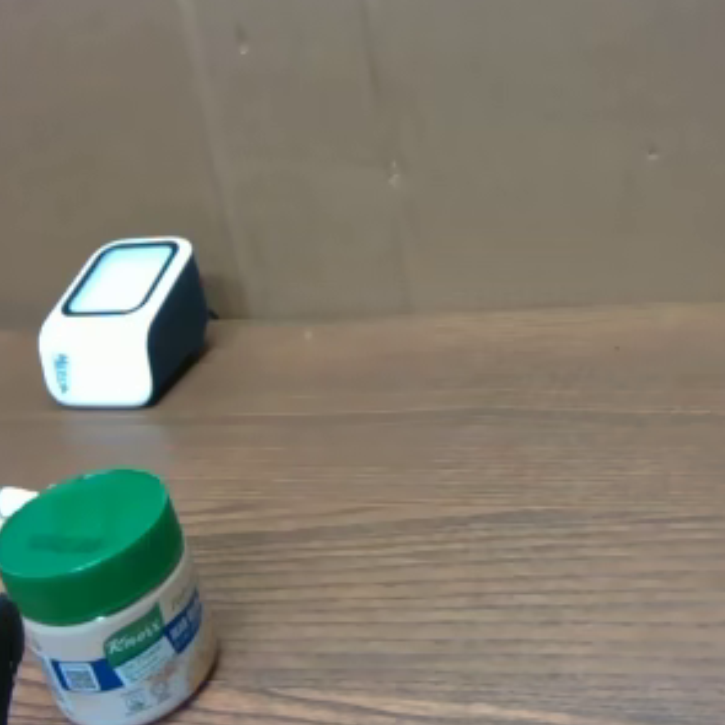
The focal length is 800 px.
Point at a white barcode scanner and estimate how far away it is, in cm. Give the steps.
Position in the image: (121, 340)
Edge pixels: (45, 321), (205, 321)
Size in the image = 205 - 45 = 160 px
Real size ≈ 11.5 cm
Distance from the camera = focal length · real size / size in the image = 800 · 11.5 / 160 = 57.5 cm
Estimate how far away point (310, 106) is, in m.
0.613
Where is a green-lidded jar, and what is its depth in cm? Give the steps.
Position in the image: (87, 549)
Edge pixels: (63, 482), (157, 717)
Size in the image = √((157 - 63)² + (717 - 482)²) = 253 px
Real size ≈ 10.0 cm
Distance from the camera = focal length · real size / size in the image = 800 · 10.0 / 253 = 31.6 cm
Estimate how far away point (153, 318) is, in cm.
56.1
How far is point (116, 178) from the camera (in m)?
0.679
